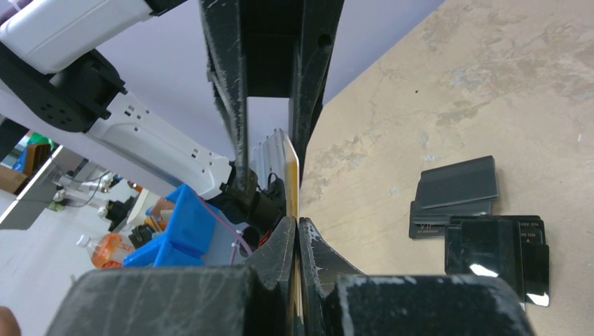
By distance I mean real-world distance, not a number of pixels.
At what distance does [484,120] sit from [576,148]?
0.360 ft

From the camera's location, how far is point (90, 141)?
0.906 m

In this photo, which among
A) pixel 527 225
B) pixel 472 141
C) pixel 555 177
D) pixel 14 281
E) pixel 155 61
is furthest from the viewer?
pixel 14 281

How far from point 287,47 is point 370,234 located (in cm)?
31.7

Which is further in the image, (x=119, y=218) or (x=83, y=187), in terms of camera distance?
(x=119, y=218)

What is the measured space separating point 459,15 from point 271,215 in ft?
1.661

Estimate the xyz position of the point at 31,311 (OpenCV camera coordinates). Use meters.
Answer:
(-1.737, 0.892, 1.930)

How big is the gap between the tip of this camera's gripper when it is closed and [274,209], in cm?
43.3

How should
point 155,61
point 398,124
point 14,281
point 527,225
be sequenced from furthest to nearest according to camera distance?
1. point 14,281
2. point 155,61
3. point 398,124
4. point 527,225

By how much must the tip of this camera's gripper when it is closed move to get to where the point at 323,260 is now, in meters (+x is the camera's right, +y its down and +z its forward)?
(0.008, -0.001, -0.060)

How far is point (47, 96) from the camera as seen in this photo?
34.1cm

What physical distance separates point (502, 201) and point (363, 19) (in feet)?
1.638

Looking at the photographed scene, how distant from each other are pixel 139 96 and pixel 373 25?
556 mm

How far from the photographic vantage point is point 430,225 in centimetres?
36.8

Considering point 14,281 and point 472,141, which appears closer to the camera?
point 472,141

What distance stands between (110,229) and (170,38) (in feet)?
4.401

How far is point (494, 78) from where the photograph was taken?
425mm

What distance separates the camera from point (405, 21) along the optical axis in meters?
0.674

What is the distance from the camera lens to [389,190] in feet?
1.477

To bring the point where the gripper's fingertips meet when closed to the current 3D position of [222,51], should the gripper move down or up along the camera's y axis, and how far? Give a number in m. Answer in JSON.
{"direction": "up", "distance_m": 0.087}

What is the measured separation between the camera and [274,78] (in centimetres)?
20.1

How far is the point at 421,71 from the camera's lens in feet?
1.786

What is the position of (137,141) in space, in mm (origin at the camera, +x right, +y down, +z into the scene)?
(-231, -43, 423)

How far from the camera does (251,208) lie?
1.742 ft

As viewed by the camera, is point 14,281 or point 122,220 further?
point 14,281

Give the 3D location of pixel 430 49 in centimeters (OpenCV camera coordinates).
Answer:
(23.7, -22.8, 56.0)

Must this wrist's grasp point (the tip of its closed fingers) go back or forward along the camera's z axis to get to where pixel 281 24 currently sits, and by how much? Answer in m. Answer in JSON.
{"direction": "forward", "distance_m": 0.019}
